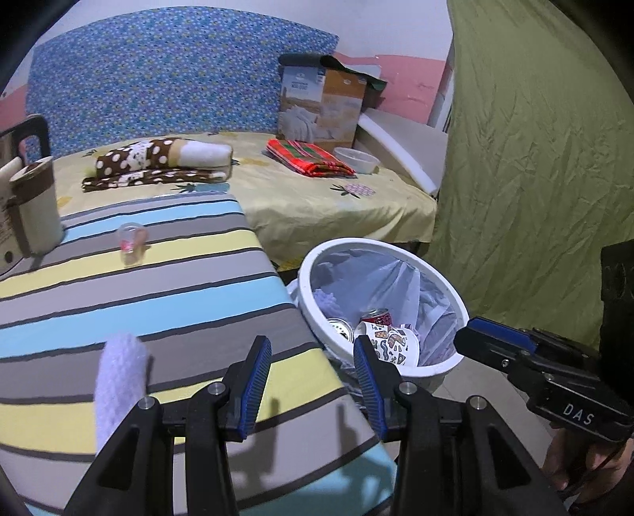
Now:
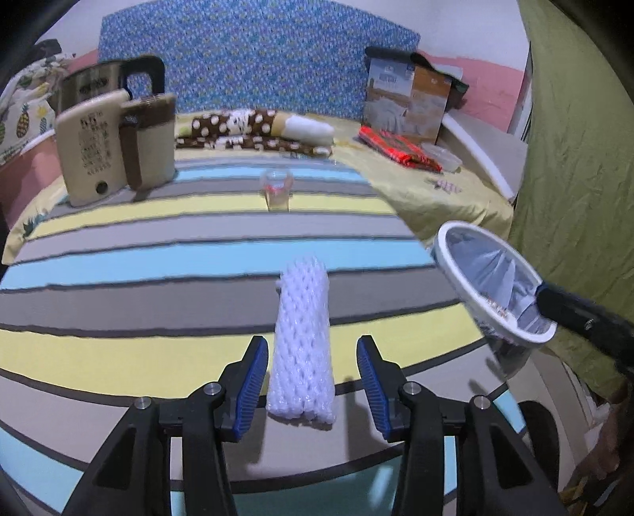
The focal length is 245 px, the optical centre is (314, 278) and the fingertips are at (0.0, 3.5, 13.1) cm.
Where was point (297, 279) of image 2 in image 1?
[108, 354]
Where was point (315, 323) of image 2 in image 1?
[118, 398]
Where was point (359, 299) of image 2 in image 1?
[185, 359]
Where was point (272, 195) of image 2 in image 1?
[126, 252]
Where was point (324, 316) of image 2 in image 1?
[135, 387]
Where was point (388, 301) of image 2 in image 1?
[217, 358]
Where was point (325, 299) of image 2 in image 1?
[139, 368]
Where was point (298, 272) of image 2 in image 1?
[113, 343]
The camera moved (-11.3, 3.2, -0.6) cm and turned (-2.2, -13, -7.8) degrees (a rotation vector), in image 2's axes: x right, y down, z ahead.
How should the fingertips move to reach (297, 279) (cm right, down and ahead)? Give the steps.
Same point in image 1: (108, 354)
Lens distortion: too large to triangulate
Depth by eye ≈ 16.4 cm
Right of the camera = (x - centre x) × depth / focal length = (297 - 314) × 16.4 / 245 = -1.1 cm
Down from the camera = (y - centre y) × depth / focal length = (279 - 278) × 16.4 / 245 = 0.1 cm
Offset = (right, down, depth) - fingertips = (-1.1, 0.1, 16.4) - (0.0, 3.5, 13.1) = (-1.1, -3.4, 3.3) cm
Between the fingers? no
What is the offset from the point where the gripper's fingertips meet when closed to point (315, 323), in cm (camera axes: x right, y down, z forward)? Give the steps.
Same point in image 1: (118, 398)
Lens distortion: too large to triangulate
Depth by eye ≈ 14.3 cm
Right of the camera = (x - centre x) × depth / focal length = (315 - 314) × 14.3 / 245 = 0.1 cm
Down from the camera = (y - centre y) × depth / focal length = (323 - 278) × 14.3 / 245 = 2.6 cm
Offset = (right, down, depth) - fingertips = (0.1, 2.6, 14.3) - (0.0, 3.5, 13.1) = (0.1, -0.9, 1.2) cm
Between the fingers? maybe
